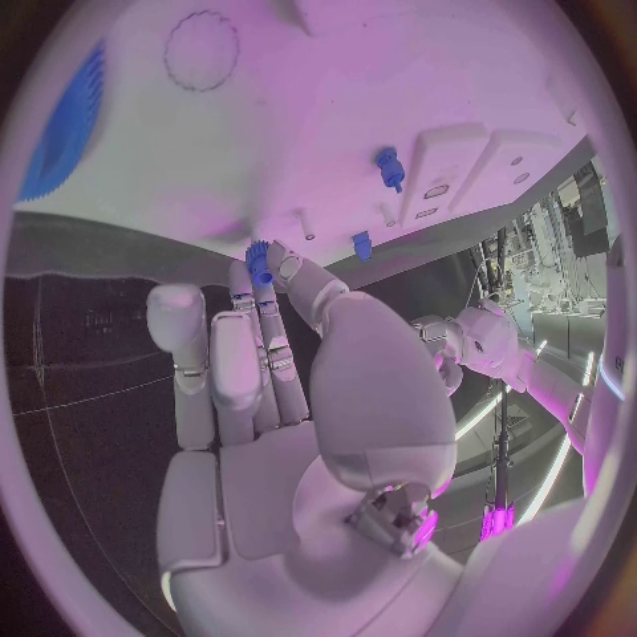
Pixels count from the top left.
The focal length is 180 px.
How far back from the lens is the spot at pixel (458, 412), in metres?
About 1.027 m from the camera.
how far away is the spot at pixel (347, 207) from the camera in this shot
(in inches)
The depth is 5.6 in.
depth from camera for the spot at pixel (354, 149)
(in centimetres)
That's 8.3 cm.
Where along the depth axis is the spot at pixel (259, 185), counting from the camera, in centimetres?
9.2 cm from the camera.
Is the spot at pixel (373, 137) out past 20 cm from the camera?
No
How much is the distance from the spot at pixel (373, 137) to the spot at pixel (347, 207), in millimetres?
About 66 mm, straight-line.
